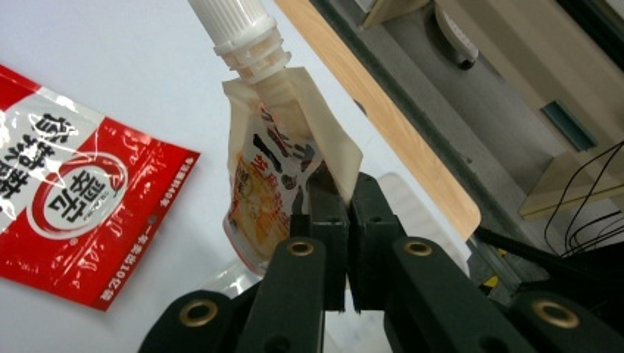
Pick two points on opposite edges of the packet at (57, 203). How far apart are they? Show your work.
Actual size: about 15.9 cm
Edge pixels: (22, 282), (98, 113)
Size in pixels = sqrt((98 - 22)^2 + (282 - 113)^2) = 185 px
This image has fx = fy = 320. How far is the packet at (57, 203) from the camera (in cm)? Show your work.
Distance from the camera = focal length * actual size / size in pixels = 320 * 15.9 / 185 = 27.5 cm
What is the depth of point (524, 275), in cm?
128.3
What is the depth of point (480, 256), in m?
1.248
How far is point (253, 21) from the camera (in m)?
0.085
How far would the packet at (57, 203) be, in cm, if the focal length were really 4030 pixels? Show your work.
Distance from the camera = focal length * actual size / size in pixels = 4030 * 15.9 / 185 = 346.4 cm
